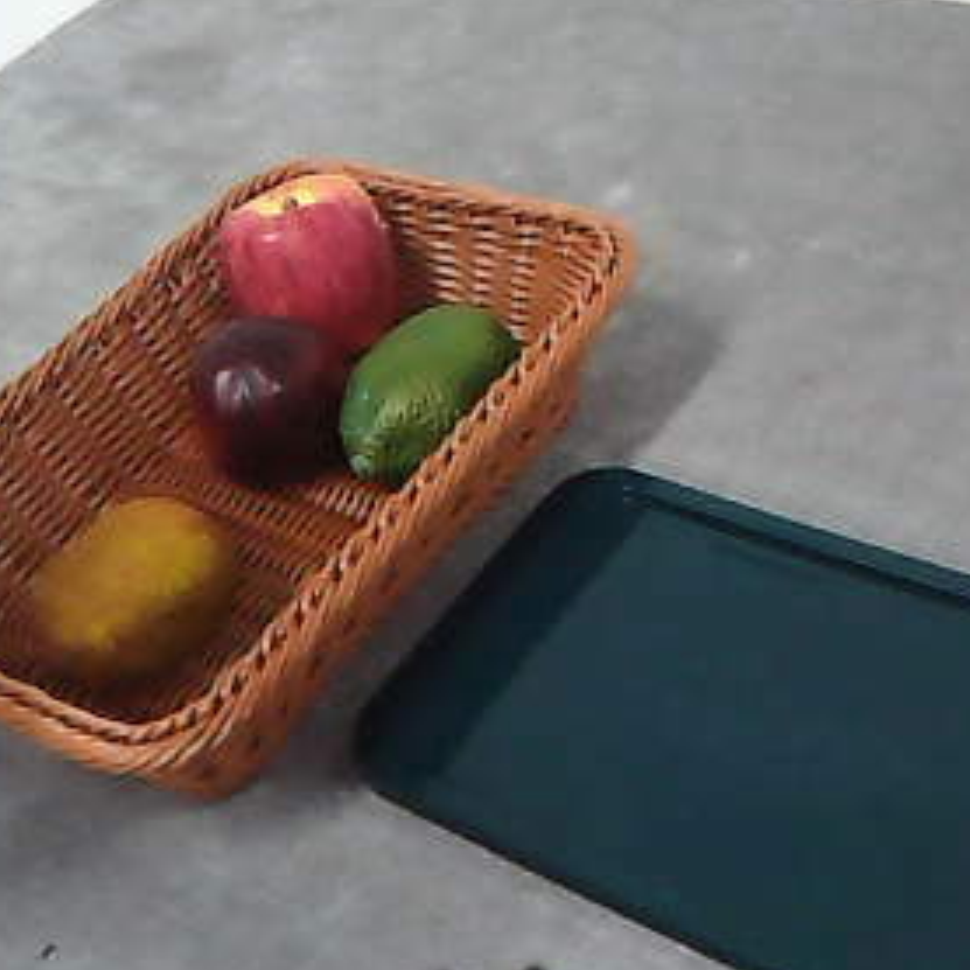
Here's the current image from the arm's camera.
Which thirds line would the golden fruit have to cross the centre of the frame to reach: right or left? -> right
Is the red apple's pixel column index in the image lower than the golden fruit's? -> no
